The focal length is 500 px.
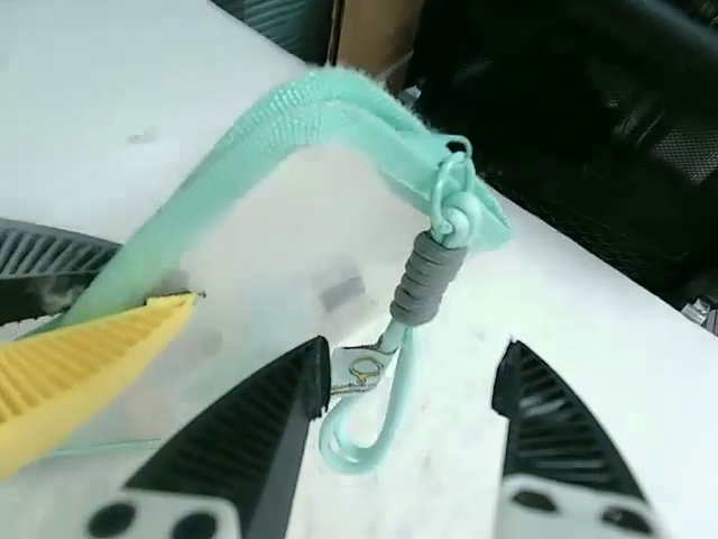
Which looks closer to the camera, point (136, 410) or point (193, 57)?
point (136, 410)

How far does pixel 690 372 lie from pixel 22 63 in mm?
641

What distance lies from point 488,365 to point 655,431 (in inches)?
5.51

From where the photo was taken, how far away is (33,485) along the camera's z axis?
256 millimetres

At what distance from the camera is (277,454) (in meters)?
0.094

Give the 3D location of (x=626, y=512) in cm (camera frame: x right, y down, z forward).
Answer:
(3.8, 3.6, 7.6)

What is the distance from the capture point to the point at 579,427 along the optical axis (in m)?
0.098

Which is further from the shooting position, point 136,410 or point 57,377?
point 136,410

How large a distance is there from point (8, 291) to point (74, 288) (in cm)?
1.6

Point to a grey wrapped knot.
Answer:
(430, 276)

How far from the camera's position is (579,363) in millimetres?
410

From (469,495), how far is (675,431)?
0.192 meters

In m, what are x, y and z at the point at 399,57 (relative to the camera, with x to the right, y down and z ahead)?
(0.090, -0.659, 1.576)

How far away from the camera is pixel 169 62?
1.650ft

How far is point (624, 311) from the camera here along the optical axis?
0.459 meters

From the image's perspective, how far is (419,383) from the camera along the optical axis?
1.173 ft

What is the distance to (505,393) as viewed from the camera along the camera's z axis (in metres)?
0.112

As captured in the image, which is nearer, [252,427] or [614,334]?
[252,427]
